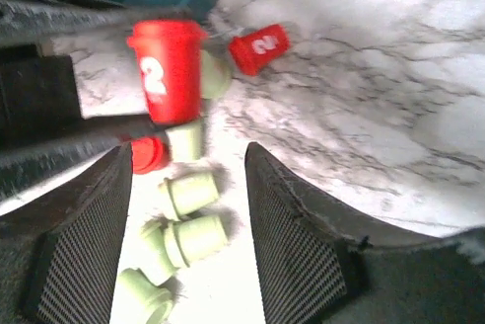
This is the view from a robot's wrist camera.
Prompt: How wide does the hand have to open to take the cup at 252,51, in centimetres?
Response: 2.7 cm

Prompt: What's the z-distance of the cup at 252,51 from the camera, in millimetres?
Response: 305 mm

